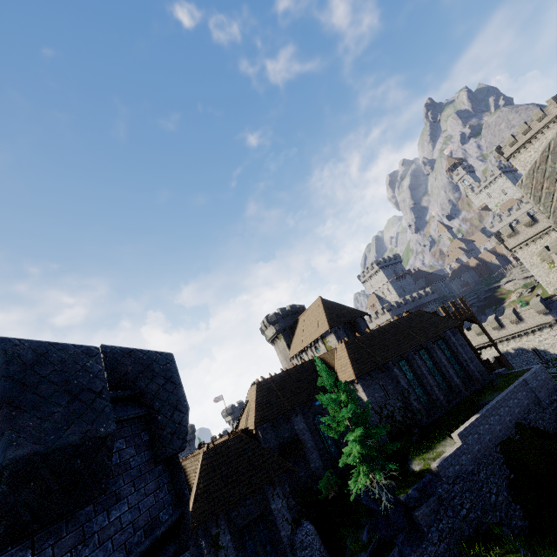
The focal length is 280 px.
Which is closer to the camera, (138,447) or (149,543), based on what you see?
(149,543)

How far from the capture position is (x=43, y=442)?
2715mm

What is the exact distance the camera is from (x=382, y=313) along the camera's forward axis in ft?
246

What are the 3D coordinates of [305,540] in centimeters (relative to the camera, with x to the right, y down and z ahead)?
(166, 1639, 1745)

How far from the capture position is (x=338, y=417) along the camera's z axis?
18.1 meters

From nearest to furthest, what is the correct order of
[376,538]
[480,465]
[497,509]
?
[376,538], [497,509], [480,465]

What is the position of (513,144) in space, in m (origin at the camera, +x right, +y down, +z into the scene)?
(44.58, -25.56, 52.94)

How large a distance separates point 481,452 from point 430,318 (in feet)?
48.0

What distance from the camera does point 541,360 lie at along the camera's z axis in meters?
42.2

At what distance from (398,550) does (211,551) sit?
10.6 metres

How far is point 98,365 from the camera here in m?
3.84

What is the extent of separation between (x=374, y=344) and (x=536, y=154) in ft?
175

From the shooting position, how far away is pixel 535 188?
546 cm

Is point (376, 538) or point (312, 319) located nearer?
point (376, 538)

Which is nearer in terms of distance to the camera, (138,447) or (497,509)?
(138,447)

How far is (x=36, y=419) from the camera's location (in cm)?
276

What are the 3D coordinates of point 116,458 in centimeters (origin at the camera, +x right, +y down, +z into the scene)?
(-234, 259, 402)

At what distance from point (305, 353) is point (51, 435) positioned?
42.8 meters

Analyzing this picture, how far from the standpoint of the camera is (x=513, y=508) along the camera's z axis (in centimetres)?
1767

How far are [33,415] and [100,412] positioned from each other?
2.77 feet

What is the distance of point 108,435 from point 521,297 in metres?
91.1

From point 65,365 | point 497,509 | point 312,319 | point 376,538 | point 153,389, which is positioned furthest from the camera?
point 312,319

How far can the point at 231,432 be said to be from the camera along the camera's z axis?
70.8ft
